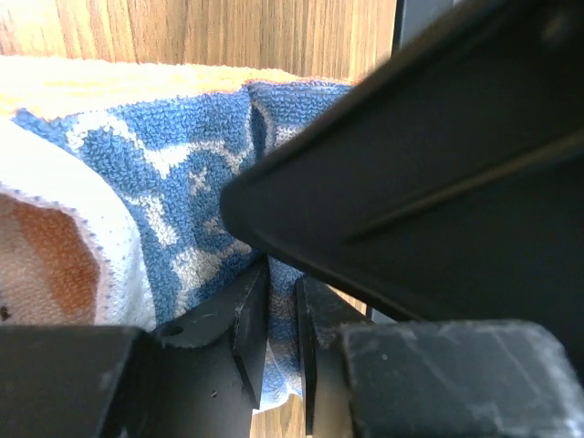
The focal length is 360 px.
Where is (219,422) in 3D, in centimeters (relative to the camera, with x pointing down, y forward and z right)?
(4.3, 7.7, -1.6)

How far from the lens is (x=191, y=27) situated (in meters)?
0.11

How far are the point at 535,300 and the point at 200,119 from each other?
0.281 ft

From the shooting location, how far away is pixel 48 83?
0.07 meters

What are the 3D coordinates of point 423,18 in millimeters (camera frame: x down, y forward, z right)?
(-161, 277, 101)

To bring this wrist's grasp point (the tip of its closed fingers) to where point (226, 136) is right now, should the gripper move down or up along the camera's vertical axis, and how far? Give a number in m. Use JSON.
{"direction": "up", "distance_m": 0.042}

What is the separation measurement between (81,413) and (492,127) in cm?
6.6

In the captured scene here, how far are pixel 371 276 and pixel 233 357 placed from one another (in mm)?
40

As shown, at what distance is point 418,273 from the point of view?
71 millimetres

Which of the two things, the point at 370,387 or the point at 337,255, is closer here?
the point at 370,387

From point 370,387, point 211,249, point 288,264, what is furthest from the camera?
point 211,249

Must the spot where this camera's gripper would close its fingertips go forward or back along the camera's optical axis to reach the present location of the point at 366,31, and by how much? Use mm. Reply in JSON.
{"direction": "forward", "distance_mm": 54}

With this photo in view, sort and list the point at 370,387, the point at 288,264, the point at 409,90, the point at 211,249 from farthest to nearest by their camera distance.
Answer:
the point at 211,249
the point at 288,264
the point at 409,90
the point at 370,387

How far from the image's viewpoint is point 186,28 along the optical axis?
0.345 ft

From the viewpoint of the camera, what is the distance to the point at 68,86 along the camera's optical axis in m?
0.07

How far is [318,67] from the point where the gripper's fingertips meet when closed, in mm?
93

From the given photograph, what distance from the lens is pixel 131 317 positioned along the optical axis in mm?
77

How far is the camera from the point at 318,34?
16.3cm

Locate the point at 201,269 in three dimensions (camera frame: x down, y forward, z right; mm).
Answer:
(13, 105, -27)

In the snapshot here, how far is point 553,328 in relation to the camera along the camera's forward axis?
6.1 centimetres

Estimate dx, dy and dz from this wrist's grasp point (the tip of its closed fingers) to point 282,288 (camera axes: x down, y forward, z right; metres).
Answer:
(0.006, -0.025, 0.002)

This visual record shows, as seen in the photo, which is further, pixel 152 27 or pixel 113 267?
pixel 152 27

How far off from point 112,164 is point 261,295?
0.06 metres

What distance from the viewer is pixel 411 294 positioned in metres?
0.07

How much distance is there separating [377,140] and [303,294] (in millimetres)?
51
